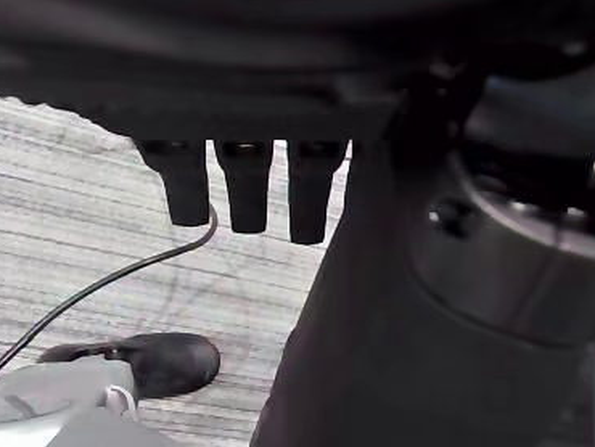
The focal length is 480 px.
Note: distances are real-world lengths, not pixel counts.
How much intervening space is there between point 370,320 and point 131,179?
553 millimetres

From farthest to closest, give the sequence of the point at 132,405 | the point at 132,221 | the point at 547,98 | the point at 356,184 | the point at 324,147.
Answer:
the point at 132,221 → the point at 132,405 → the point at 324,147 → the point at 356,184 → the point at 547,98

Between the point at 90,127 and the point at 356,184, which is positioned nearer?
the point at 356,184

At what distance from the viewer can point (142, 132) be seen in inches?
2.87

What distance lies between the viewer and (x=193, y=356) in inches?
20.54

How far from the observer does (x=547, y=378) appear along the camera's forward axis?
2.44 inches

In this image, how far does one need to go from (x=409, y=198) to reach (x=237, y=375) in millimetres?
556

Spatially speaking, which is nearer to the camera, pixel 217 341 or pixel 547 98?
pixel 547 98

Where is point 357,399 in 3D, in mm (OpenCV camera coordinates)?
(10, 28, 76)

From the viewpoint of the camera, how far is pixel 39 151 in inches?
21.81

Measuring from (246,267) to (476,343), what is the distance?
21.69 inches

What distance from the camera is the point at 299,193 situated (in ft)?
0.472

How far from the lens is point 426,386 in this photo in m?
0.069

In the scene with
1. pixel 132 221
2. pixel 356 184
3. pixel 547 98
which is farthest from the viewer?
pixel 132 221

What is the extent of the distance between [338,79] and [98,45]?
0.026 m

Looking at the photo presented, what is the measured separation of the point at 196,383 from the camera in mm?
526

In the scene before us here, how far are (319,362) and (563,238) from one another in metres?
0.044

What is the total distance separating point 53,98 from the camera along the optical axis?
6.2cm

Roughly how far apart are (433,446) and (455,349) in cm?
2.2

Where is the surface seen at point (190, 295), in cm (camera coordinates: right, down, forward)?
(-12.7, 8.5, 57.5)

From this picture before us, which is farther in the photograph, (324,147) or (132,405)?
(132,405)

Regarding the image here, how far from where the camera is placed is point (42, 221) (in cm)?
54.0

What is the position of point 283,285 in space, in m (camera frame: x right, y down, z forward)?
(-0.017, 0.079, 0.616)
